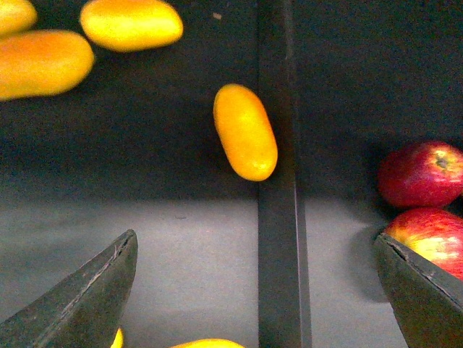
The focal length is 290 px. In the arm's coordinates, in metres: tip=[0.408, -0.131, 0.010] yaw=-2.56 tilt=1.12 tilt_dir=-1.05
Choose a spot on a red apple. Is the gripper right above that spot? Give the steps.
Red apple: at (420, 174)
Where the gripper would land: (212, 321)
Error right in the picture ~ 0.190 m
Error up in the picture ~ 0.122 m
Picture right, in the arm's axes = (cos(yaw), sin(yaw)) = (cos(-2.56), sin(-2.56)) = (-0.836, -0.549)
Picture up, in the arm's axes = (-sin(yaw), cos(yaw)) = (0.549, -0.836)
Move = error right * picture right + error up * picture up = 0.190 * (-0.836, -0.549) + 0.122 * (0.549, -0.836) = (-0.092, -0.206) m
New position = tip + move = (0.408, -0.131) + (-0.092, -0.206) = (0.316, -0.337) m
Distance to move = sqrt((-0.092)**2 + (-0.206)**2) = 0.226 m
Lined up (within 0.02 m)? 0.226 >= 0.02, so no
